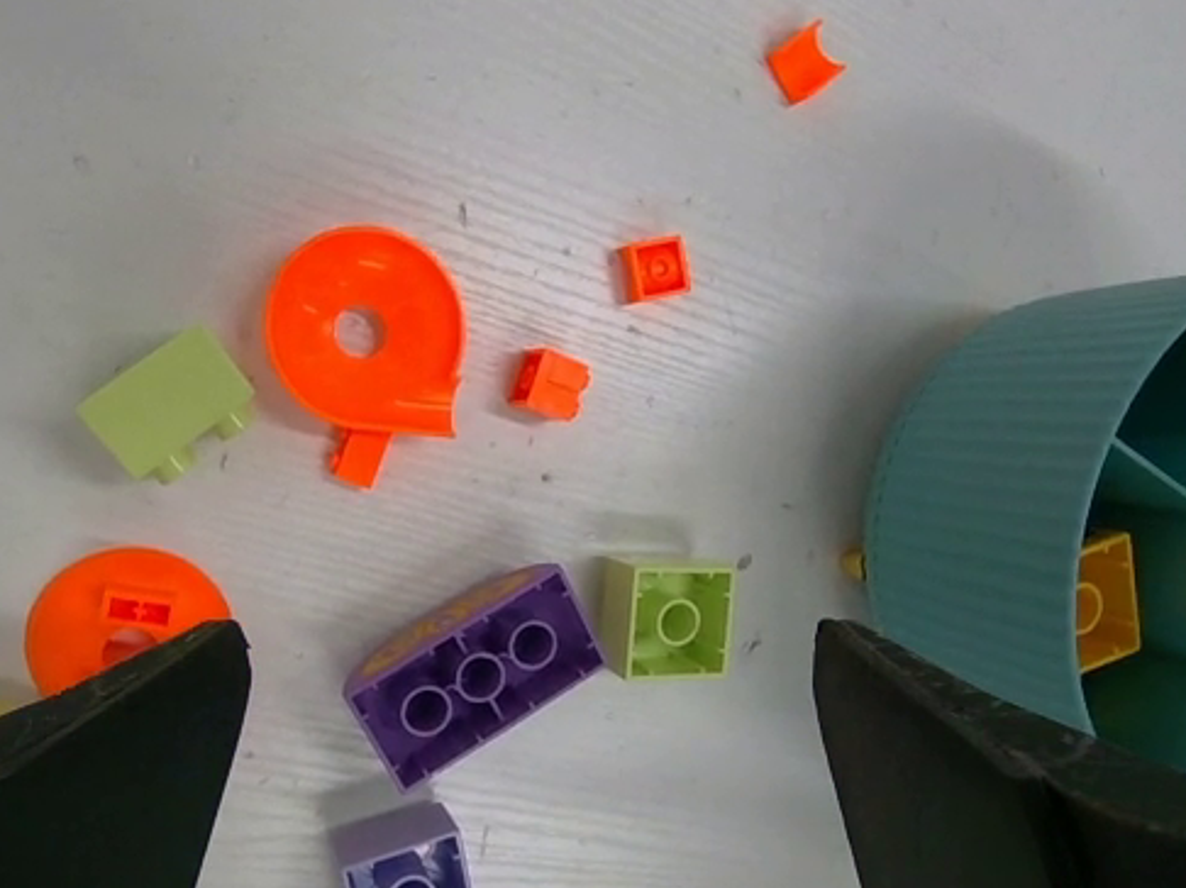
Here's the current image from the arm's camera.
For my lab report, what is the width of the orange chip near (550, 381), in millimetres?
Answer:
19 millimetres.
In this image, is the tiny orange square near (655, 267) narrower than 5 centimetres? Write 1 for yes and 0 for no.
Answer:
1
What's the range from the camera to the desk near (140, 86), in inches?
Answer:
8.6 inches.
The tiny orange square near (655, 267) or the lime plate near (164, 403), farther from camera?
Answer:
The tiny orange square.
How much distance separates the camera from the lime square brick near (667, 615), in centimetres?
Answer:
27.2 centimetres.
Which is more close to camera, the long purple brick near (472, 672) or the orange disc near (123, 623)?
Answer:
The orange disc.
